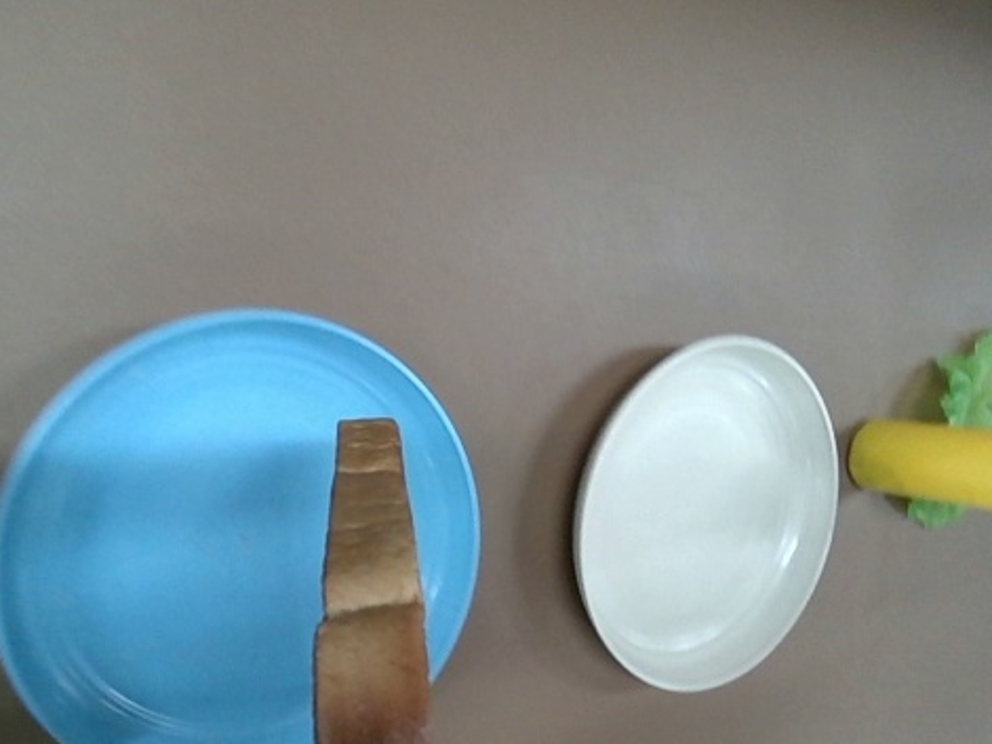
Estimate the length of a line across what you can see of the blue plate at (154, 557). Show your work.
Physical span ≈ 19.6 cm
Edge pixels: (27, 706), (427, 390)
Span in the image = √((427 - 27)² + (706 - 390)²) = 510 px
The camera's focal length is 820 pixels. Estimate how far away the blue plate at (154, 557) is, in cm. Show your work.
Depth = focal length × physical span / span in the image = 820 × 19.6 / 510 = 31.5 cm
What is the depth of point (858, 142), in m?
0.495
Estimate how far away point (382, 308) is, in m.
0.361
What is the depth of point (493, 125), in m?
0.373
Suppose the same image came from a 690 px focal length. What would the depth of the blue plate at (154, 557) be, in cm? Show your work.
Depth = focal length × physical span / span in the image = 690 × 19.6 / 510 = 26.5 cm
